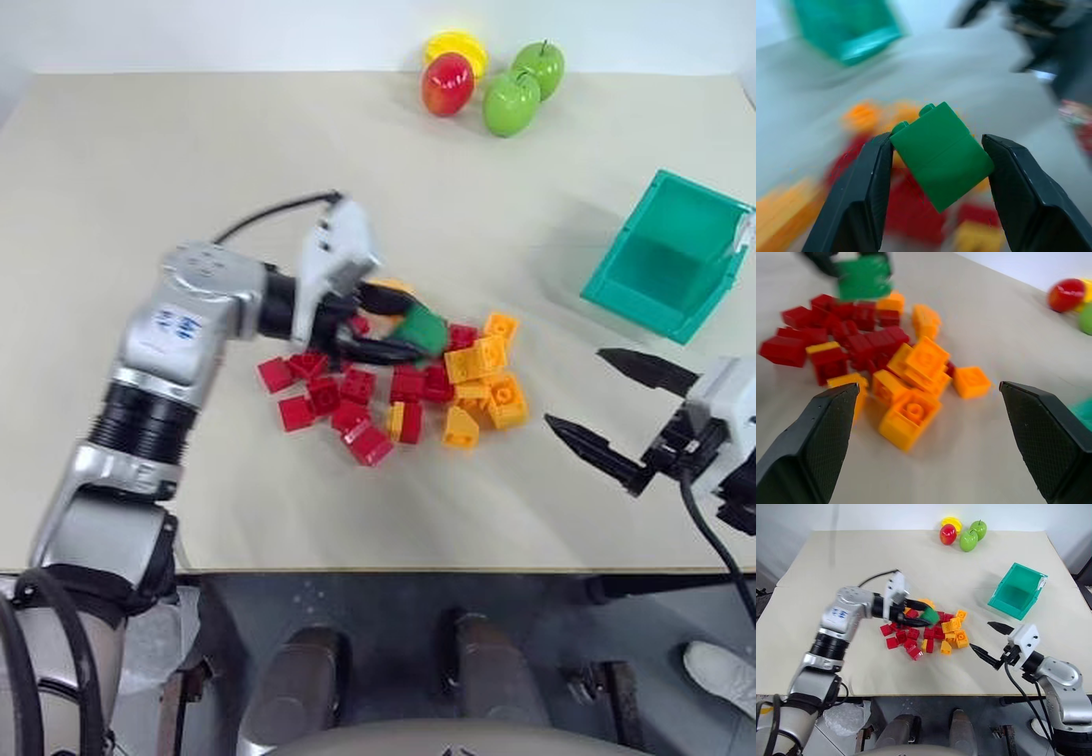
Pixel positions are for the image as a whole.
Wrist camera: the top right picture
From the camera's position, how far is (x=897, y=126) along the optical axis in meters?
0.10

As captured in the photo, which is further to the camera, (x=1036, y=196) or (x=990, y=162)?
(x=990, y=162)

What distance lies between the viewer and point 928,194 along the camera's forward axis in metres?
0.09

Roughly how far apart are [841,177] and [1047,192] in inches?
2.51

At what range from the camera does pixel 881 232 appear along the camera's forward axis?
7.3cm

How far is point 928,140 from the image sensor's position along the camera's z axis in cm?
9.1

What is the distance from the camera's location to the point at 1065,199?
6.0 cm

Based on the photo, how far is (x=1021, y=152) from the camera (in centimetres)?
7.5

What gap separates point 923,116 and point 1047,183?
0.05m

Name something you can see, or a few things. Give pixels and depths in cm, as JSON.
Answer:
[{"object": "green block", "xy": [940, 155], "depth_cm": 8.9}]

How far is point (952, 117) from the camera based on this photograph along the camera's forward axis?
93mm

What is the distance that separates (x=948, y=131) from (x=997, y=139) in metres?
0.02

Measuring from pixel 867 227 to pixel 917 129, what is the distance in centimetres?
4.4

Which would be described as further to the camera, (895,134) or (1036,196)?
(895,134)

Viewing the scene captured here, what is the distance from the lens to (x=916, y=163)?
8.9 cm

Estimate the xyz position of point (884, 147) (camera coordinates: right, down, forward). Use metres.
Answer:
(-0.016, 0.009, 0.085)

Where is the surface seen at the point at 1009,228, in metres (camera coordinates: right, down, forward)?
(0.030, 0.036, 0.073)
